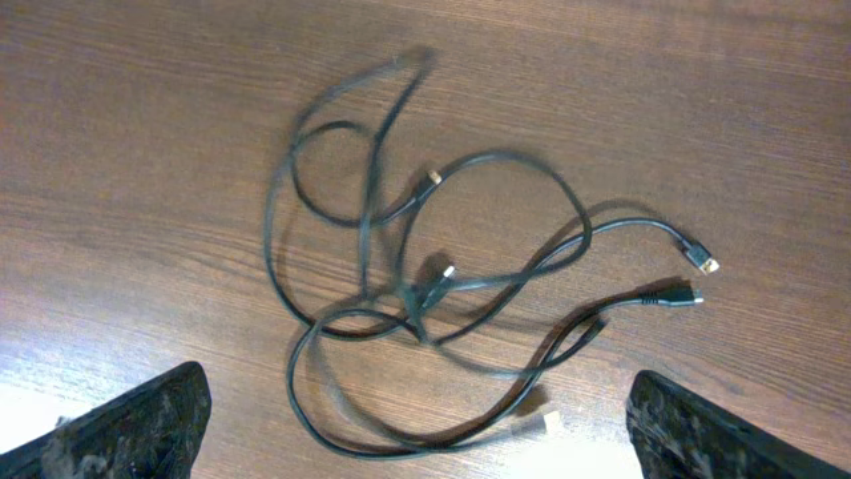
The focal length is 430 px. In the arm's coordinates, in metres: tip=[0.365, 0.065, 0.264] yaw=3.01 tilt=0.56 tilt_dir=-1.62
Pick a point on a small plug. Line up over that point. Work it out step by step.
Small plug: pixel (698, 254)
Spot straight below the gripper: (439, 322)
Error right in the image ≈ 0.215 m
Error up in the image ≈ 0.058 m
Image right, in the arm's axes = (cos(yaw), sin(yaw)) = (cos(3.01), sin(3.01)) = (-0.991, 0.131)
Image up, in the arm's axes = (-sin(yaw), cos(yaw)) = (-0.131, -0.991)
Move = error right · image right + error up · image up = 0.215 · (-0.991, 0.131) + 0.058 · (-0.131, -0.991) = (-0.221, -0.029) m
Target = tip + move = (0.365, 0.065) + (-0.221, -0.029) = (0.144, 0.036) m
Distance to move = √((-0.221)² + (-0.029)²) = 0.223 m
Lined up before the move (within 0.02 m)? 0.223 ≥ 0.02, so no
